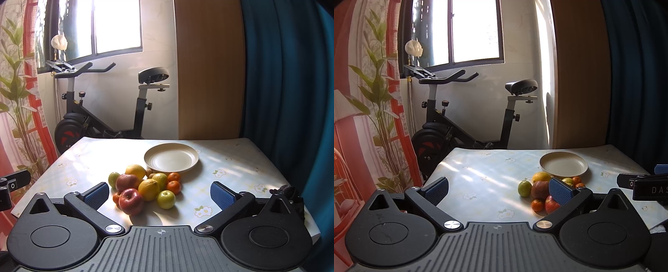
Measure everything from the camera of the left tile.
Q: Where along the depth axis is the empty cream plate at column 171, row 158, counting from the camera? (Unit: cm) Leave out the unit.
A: 57.9
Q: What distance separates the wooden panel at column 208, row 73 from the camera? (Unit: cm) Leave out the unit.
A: 60.0
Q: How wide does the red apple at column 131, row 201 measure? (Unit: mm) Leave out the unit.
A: 63
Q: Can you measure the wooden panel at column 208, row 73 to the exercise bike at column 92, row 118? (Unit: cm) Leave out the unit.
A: 87.6
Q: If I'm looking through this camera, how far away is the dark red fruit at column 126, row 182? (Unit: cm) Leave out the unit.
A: 39.4
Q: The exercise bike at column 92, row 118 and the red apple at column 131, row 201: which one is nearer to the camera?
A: red apple
